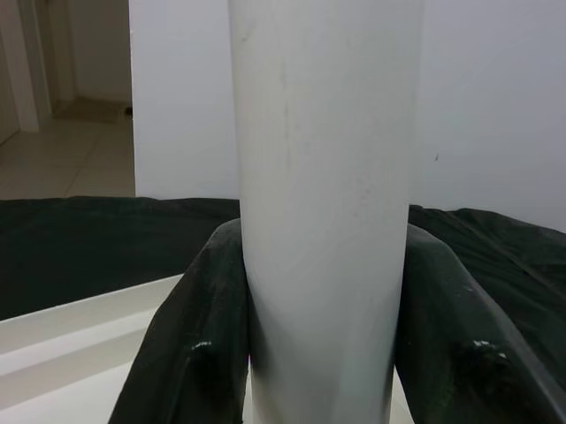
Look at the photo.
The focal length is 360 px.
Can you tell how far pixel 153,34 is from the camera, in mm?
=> Approximately 452 mm.
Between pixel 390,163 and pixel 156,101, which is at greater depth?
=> Pixel 156,101.
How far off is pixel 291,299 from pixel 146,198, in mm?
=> Approximately 522 mm.
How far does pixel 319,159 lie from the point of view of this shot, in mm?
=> Approximately 58 mm.
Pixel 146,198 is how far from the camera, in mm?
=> Approximately 541 mm.
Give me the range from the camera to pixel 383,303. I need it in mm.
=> Approximately 65 mm.
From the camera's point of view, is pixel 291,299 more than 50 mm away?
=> Yes.
